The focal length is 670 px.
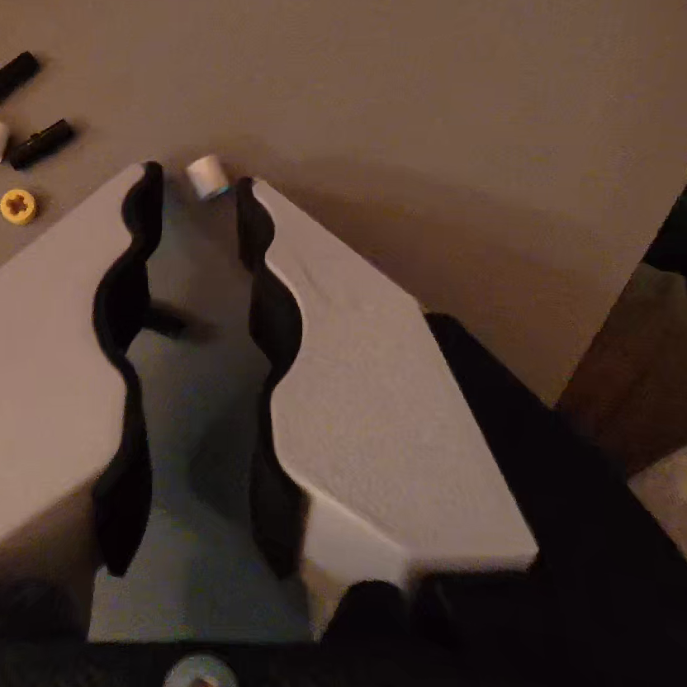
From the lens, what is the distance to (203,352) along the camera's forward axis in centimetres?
14.8

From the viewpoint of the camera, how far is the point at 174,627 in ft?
0.48

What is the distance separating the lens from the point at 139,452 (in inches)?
3.05

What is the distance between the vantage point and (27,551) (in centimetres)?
6.3

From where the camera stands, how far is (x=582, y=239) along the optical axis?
6.72 inches
